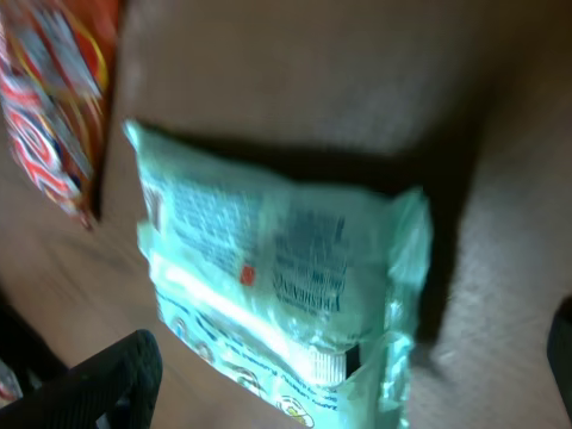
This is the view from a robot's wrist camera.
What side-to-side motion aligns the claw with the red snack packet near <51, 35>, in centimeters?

9.8 centimeters to the left.

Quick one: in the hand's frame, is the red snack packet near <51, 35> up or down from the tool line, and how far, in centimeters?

7.2 centimeters up.

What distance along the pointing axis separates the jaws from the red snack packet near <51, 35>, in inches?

About 2.7 inches.

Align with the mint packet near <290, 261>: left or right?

Left.

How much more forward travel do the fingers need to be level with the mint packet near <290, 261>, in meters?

About 0.014 meters.

